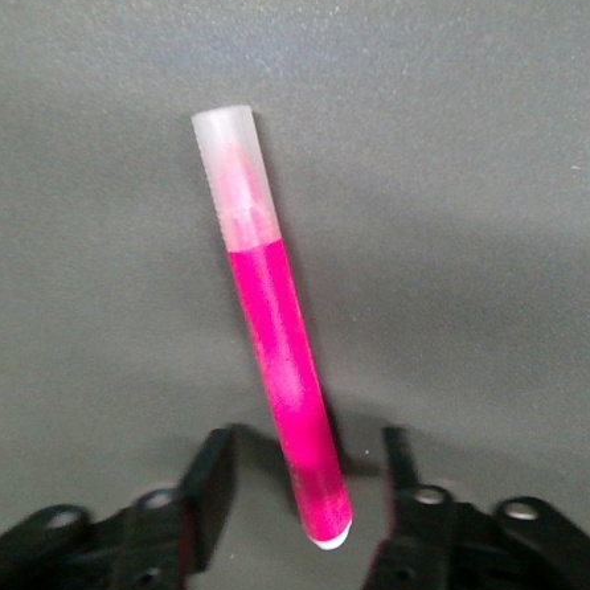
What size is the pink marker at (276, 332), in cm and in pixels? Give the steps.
Real size ≈ 13.1 cm
Opposite edges: (220, 109), (330, 548)
Apparent size = sqrt((330 - 220)^2 + (548 - 109)^2) = 453 px
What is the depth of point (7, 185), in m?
0.14
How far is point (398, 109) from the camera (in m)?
0.13
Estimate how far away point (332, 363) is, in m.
0.15
